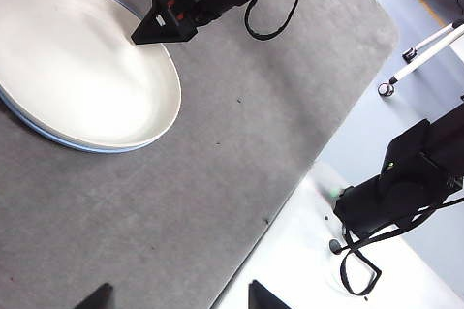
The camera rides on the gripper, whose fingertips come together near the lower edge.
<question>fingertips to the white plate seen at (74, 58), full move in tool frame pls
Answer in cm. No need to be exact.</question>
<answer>Left by 11 cm / up by 4 cm / forward by 37 cm</answer>
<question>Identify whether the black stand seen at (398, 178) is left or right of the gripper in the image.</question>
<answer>Right</answer>
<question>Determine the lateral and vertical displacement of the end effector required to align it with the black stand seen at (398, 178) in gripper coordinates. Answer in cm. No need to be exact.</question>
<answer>Right by 22 cm / down by 8 cm</answer>
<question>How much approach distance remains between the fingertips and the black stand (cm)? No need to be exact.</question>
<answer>33 cm</answer>
